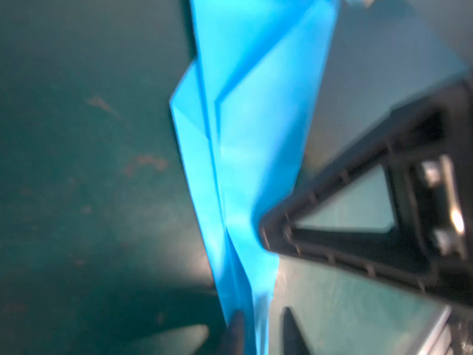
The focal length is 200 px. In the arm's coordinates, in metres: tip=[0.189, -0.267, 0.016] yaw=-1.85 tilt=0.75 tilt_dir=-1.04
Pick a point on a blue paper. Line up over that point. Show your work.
Blue paper: pixel (243, 100)
Spot straight below the gripper: (252, 300)
Error right in the image ~ -0.008 m
Error up in the image ~ 0.089 m
Image right, in the arm's axes = (cos(yaw), sin(yaw)) = (cos(-1.85), sin(-1.85)) = (-0.276, -0.961)
Image up, in the arm's axes = (-sin(yaw), cos(yaw)) = (0.961, -0.276)
Move = error right * image right + error up * image up = -0.008 * (-0.276, -0.961) + 0.089 * (0.961, -0.276) = (0.088, -0.017) m
New position = tip + move = (0.189, -0.267) + (0.088, -0.017) = (0.277, -0.284) m
Distance to move = sqrt(0.088**2 + (-0.017)**2) = 0.090 m
Lined up before moving (within 0.02 m)? 0.090 >= 0.02, so no
